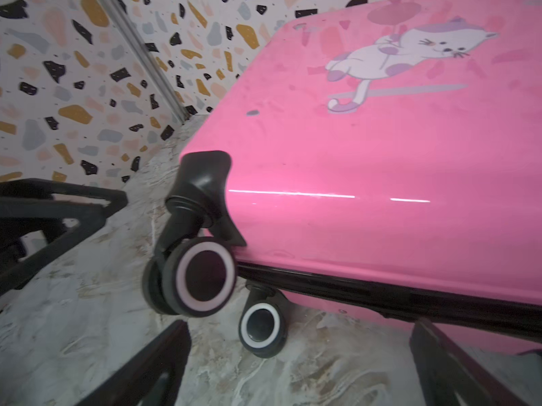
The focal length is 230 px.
What distance is the caster at 198,275 from the robot's fingertips?
~98 millimetres.
